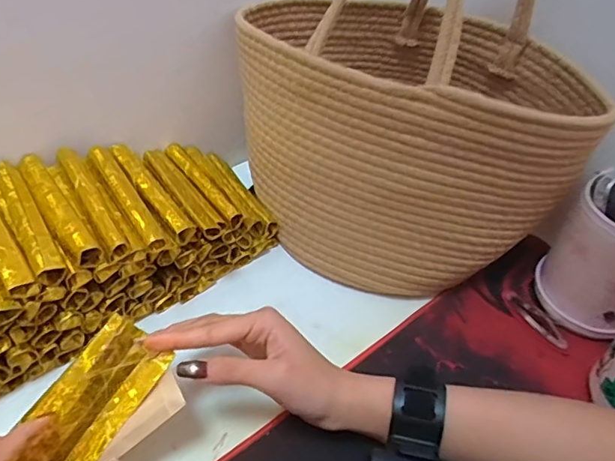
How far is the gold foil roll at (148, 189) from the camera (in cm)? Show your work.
Edges: (114, 145), (192, 241)
Physical span ≈ 11.0 cm
Span in the image = √((192 − 114)² + (241 − 145)²) = 124 px
Focal length ≈ 520 px
Depth = focal length × physical span / span in the image = 520 × 11.0 / 124 = 46.1 cm
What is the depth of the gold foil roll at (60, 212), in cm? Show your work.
Edges: (25, 157), (93, 267)
Physical span ≈ 10.2 cm
Span in the image = √((93 − 25)² + (267 − 157)²) = 129 px
Depth = focal length × physical span / span in the image = 520 × 10.2 / 129 = 41.1 cm
